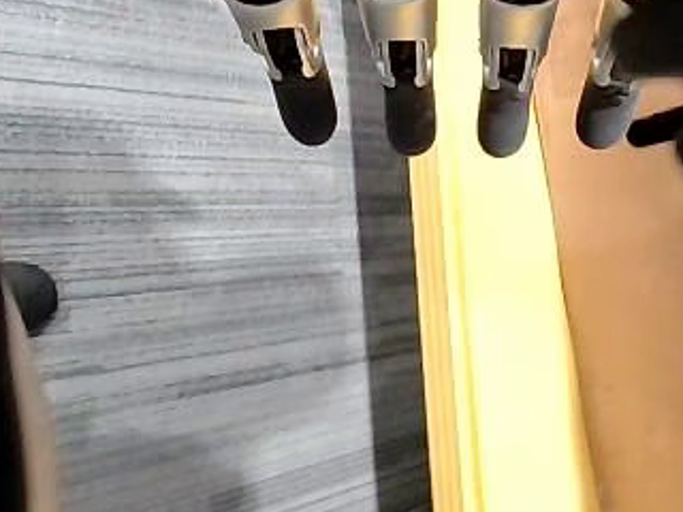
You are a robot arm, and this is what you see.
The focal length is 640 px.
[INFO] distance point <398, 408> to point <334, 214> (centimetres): 24
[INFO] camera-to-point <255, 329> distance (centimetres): 66
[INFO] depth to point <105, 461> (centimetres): 59
